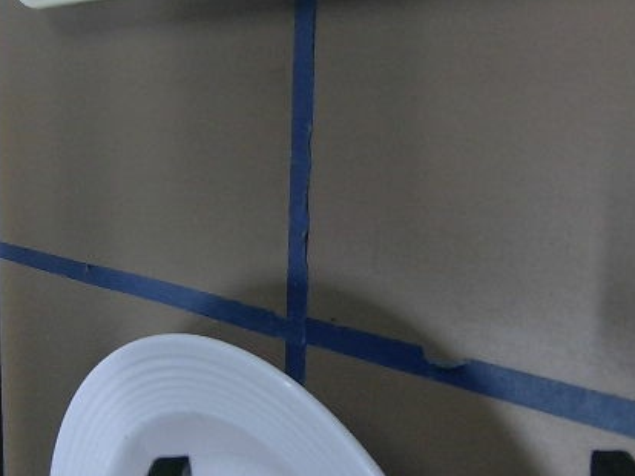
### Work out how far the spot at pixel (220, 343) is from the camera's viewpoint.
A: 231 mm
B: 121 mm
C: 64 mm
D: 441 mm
A

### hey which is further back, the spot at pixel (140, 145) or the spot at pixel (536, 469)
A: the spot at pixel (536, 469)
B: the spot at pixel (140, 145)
B

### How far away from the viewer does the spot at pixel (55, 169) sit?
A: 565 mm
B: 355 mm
B

